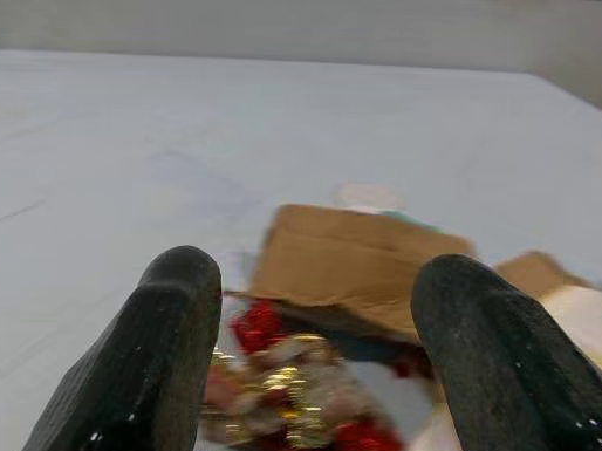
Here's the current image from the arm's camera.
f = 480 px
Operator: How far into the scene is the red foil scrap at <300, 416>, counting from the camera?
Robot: Estimated at 15 cm.
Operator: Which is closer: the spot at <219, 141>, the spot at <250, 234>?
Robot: It's the spot at <250, 234>.
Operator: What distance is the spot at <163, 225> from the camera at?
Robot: Somewhere near 29 cm.
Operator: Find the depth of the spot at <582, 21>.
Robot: It's roughly 86 cm from the lens.
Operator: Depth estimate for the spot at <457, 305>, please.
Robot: Somewhere near 9 cm.
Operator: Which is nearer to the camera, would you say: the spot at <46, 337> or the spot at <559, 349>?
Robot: The spot at <559, 349> sits closer.
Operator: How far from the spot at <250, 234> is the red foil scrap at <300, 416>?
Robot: Close to 16 cm.
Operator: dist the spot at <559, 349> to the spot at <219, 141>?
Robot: Just about 38 cm.
